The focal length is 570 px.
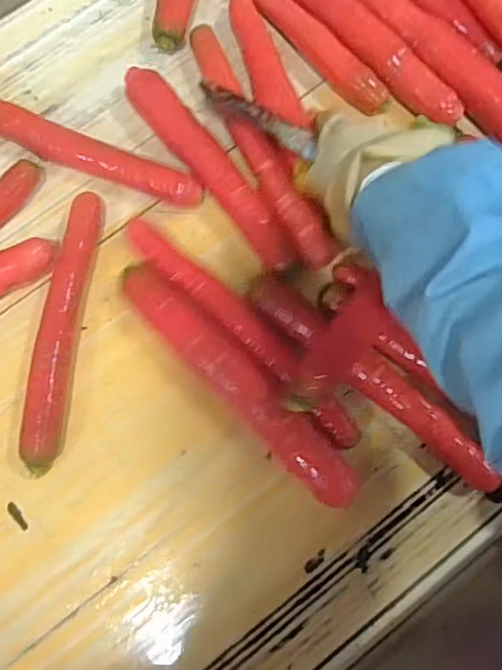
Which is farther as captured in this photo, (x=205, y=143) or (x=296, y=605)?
(x=205, y=143)

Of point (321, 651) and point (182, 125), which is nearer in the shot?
point (321, 651)

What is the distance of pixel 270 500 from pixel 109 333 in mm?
199

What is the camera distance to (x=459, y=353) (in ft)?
1.113

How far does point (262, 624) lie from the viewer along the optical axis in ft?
1.485

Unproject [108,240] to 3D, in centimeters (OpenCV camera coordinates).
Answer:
(-13.7, -8.8, 51.4)

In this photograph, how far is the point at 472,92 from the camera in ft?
1.745

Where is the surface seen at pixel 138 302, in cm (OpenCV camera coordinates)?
(-10.0, -2.7, 47.6)

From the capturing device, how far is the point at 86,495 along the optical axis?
467 mm

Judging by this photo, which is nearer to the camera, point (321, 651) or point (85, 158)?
point (321, 651)

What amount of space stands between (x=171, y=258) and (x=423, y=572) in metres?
0.325

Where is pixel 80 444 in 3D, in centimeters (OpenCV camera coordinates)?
(-15.0, 9.5, 47.4)

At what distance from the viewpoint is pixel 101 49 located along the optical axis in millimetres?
556

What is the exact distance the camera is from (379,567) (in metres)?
0.461

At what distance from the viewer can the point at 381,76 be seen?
0.537m

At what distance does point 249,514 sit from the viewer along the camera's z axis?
1.546 feet

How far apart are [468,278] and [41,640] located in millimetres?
414

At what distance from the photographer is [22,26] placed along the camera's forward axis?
0.550m

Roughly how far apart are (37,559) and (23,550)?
0.045 feet

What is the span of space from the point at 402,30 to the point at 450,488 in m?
0.410
